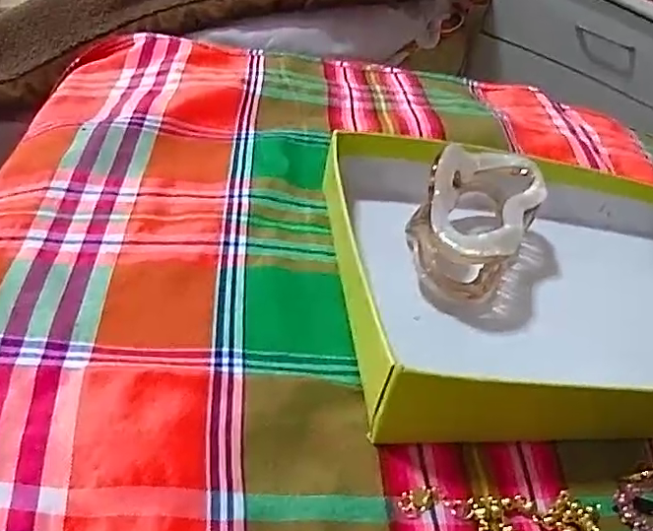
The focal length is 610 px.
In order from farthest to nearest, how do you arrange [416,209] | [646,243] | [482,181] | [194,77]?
[194,77] > [646,243] > [416,209] > [482,181]

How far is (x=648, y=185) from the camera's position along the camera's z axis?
31.4cm

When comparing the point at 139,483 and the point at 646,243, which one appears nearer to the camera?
the point at 139,483

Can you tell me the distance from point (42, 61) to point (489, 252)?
401mm

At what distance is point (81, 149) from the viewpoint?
29.2cm

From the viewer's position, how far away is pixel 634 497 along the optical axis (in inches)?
7.22

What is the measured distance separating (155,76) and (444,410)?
0.300m

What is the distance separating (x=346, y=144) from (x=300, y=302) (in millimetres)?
90

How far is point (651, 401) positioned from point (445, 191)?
0.114 m

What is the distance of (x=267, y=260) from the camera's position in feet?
0.809

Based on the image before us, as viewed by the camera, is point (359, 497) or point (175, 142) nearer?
point (359, 497)

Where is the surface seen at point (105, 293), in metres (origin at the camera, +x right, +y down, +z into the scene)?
(-0.083, 0.007, 0.218)

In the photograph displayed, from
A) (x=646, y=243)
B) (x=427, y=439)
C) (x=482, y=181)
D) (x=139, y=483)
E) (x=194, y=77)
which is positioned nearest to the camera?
(x=139, y=483)

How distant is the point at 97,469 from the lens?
0.160m

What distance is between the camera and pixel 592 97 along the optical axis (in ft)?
3.068

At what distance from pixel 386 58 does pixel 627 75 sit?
424 millimetres

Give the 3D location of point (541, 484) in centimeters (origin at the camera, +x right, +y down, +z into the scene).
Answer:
(7.2, 7.1, 18.4)

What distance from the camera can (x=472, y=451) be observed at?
0.622 ft

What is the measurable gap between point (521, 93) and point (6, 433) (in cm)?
41.4

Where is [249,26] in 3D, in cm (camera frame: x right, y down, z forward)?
(-7.7, -24.2, 57.0)

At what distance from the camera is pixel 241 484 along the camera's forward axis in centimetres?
16.5

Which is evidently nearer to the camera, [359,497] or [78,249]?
[359,497]

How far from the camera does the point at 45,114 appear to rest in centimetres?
33.2
